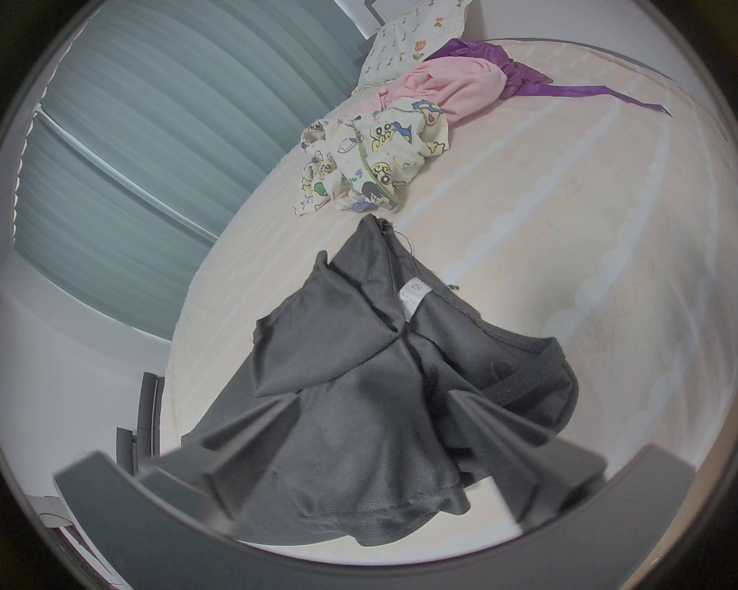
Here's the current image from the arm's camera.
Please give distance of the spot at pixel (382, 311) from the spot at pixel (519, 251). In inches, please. 4.2 in
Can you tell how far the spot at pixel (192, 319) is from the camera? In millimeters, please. 620 mm
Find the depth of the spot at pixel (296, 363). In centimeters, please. 16.7 cm
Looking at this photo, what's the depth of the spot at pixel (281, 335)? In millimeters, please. 200 mm
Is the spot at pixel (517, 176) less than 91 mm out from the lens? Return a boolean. False
